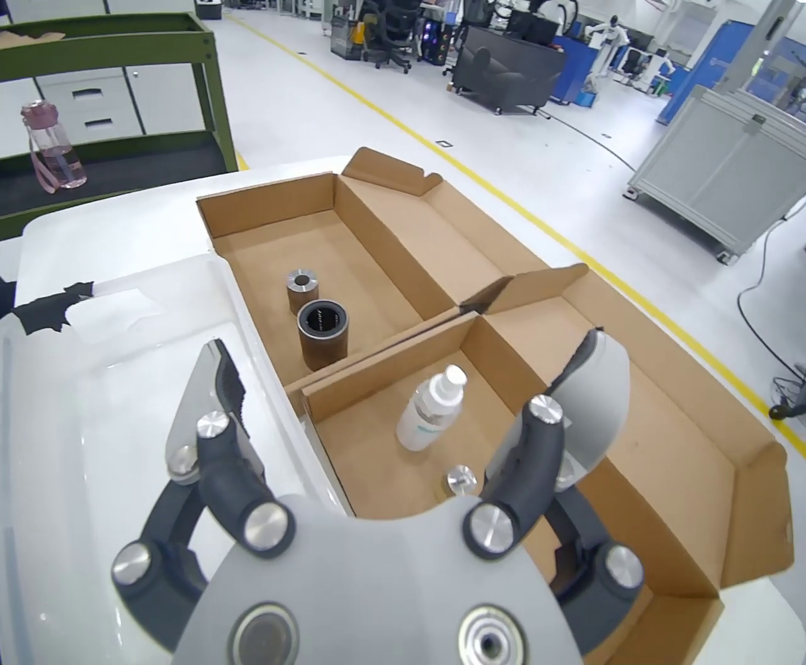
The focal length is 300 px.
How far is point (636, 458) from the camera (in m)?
0.272
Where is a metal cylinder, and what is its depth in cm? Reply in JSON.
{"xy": [323, 322], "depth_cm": 32.3}
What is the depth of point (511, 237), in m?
0.529
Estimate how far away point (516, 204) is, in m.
1.886
